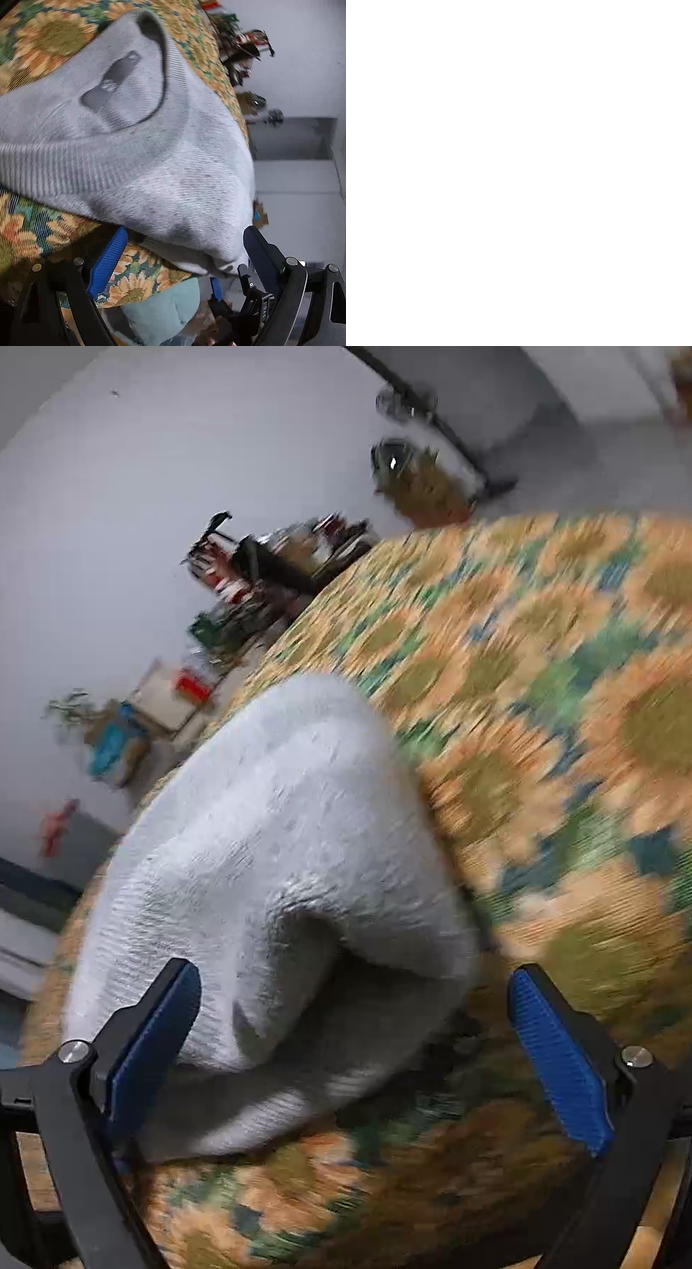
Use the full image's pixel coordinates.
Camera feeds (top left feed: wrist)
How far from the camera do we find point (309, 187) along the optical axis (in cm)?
247.6

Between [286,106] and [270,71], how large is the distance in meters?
0.752

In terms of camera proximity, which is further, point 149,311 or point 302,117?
point 302,117

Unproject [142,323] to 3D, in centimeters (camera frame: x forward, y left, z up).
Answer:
(57.1, 17.1, -75.5)

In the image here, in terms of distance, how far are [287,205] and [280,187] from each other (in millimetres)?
414

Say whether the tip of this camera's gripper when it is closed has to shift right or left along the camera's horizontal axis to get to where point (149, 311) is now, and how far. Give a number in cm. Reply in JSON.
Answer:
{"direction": "left", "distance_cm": 14.0}

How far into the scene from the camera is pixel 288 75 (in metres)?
1.713

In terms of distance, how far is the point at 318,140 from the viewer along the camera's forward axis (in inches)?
99.99

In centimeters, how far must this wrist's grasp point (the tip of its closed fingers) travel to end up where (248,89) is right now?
278.9

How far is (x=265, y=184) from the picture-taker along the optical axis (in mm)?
3022

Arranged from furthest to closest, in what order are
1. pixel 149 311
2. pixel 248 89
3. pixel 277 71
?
pixel 248 89
pixel 277 71
pixel 149 311

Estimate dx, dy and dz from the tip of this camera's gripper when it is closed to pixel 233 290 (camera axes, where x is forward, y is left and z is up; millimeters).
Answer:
(2362, -1157, -2265)

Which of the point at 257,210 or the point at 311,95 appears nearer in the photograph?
the point at 311,95

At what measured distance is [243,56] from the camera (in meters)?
1.324

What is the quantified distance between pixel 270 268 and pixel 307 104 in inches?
126.20

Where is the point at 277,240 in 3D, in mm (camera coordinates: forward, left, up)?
(2473, -1965, -1268)

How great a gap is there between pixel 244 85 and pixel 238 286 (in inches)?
144.57

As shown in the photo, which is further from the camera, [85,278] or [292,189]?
[292,189]

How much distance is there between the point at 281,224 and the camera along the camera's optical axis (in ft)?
8.358

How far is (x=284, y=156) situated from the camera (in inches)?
133.01

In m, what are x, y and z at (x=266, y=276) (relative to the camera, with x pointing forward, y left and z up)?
(0.069, -0.053, -0.058)

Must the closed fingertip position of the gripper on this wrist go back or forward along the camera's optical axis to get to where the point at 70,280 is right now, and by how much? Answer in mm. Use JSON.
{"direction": "back", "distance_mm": 74}

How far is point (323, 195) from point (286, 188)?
0.879m

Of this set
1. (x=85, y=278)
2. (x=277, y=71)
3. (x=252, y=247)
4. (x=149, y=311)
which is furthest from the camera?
(x=277, y=71)

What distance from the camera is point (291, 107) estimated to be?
218.6 centimetres

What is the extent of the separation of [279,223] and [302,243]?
0.651 meters

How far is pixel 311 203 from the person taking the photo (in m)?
2.326
